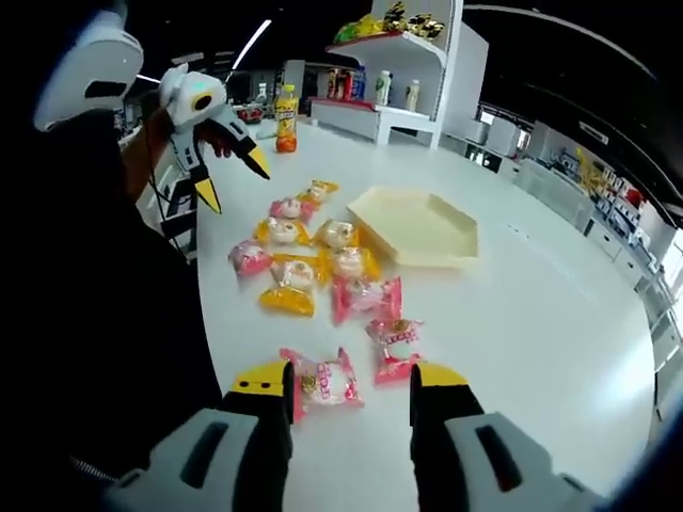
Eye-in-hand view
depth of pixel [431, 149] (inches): 37.6
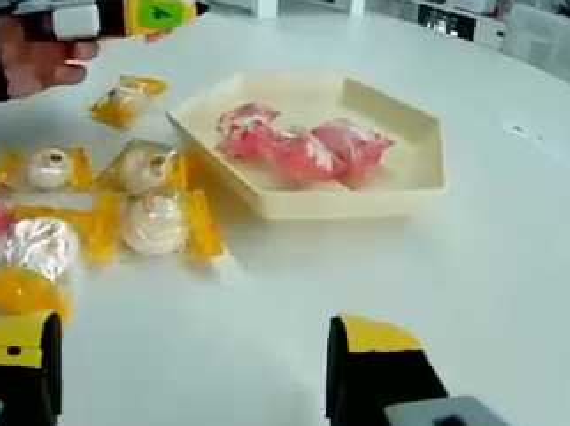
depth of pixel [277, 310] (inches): 6.7
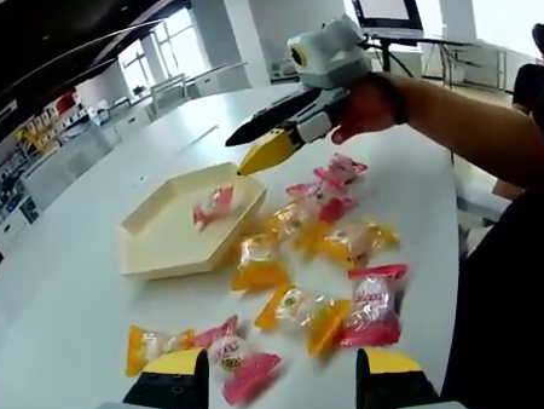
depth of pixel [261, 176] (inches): 15.3
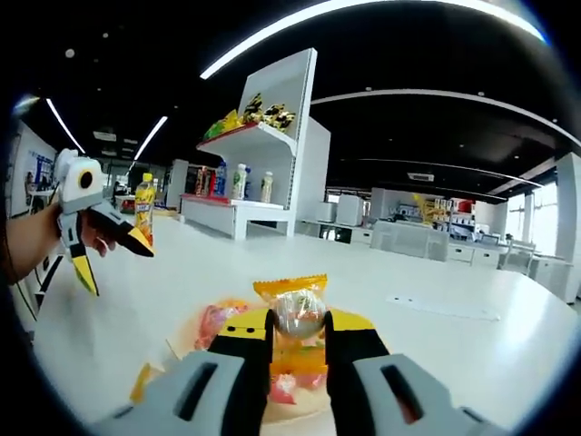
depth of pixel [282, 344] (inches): 3.7
